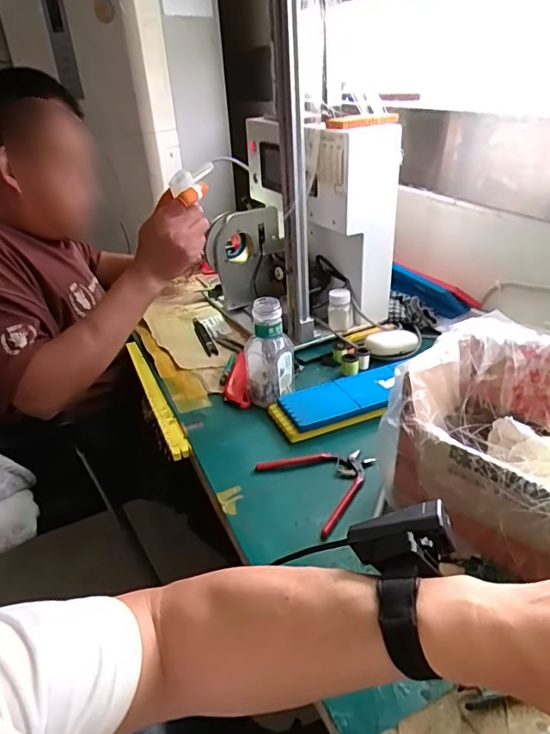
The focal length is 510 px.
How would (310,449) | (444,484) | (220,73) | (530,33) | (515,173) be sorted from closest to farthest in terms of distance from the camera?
(444,484), (310,449), (515,173), (530,33), (220,73)

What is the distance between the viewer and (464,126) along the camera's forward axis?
3.165ft

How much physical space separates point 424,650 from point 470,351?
0.35m

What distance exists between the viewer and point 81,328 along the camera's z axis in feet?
2.33

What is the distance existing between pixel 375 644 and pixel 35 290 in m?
0.66

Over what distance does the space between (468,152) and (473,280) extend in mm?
246

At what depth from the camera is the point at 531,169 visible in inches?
32.35

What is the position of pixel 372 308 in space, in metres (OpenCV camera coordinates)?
(0.174, -0.105, 0.915)

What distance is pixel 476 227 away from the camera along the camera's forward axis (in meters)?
0.95

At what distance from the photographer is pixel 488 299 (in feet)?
3.06

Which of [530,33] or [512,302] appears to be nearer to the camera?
[512,302]

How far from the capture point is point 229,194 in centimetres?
105.0

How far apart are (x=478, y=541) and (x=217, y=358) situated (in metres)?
0.52

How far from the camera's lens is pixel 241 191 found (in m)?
1.06

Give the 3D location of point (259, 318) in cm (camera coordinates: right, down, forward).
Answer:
(-2.1, -6.6, 69.5)

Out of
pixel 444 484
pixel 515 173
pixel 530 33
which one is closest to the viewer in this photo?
pixel 444 484

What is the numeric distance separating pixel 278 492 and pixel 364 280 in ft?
1.41

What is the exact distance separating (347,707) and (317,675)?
0.11 metres

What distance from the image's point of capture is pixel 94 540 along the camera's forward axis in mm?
923

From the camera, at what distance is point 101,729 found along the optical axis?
31.9 centimetres

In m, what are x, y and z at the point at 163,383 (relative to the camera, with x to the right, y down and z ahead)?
(-0.173, 0.026, 0.801)

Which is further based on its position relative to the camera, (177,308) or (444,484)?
(177,308)
